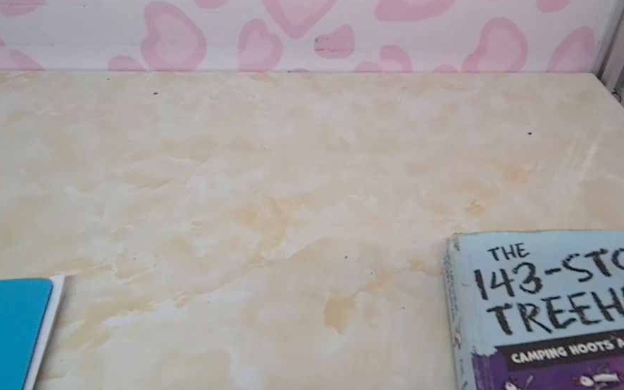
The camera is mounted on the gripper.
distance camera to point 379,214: 28.4cm
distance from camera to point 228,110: 37.2cm
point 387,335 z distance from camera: 22.1cm
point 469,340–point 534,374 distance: 2.8cm
